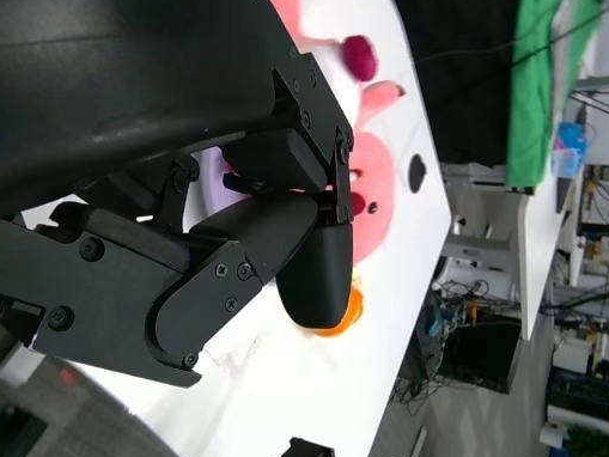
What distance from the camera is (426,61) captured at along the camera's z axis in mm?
976

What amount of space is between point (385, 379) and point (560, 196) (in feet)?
4.037

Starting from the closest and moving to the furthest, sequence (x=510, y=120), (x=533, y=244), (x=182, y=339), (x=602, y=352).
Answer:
(x=182, y=339)
(x=510, y=120)
(x=533, y=244)
(x=602, y=352)

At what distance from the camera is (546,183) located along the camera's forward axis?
1.426 metres

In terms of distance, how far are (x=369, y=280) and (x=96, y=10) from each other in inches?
24.04

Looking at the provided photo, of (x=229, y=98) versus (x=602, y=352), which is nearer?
(x=229, y=98)

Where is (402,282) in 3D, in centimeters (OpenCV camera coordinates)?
(15.5, 8.7, 75.7)

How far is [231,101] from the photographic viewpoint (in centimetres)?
8.3

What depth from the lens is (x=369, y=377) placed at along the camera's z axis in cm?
68.4

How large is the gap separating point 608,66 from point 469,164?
141.0 centimetres

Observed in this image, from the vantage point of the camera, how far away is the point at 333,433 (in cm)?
60.5

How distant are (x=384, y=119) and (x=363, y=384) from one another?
37.0cm

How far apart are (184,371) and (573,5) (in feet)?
4.180

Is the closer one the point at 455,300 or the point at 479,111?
the point at 479,111

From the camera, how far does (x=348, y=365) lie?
2.046 ft

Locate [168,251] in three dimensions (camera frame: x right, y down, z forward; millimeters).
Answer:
(-27, 5, 93)

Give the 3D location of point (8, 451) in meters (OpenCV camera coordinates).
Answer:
(-0.565, 0.427, 0.862)

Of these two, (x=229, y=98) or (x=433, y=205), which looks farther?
(x=433, y=205)

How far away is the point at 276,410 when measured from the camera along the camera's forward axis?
1.616 ft

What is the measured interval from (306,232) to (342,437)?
1.883 ft

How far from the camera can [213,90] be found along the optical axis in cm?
7.9

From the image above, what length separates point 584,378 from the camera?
5523 millimetres

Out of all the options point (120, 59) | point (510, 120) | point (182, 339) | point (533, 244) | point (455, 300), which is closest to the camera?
point (120, 59)
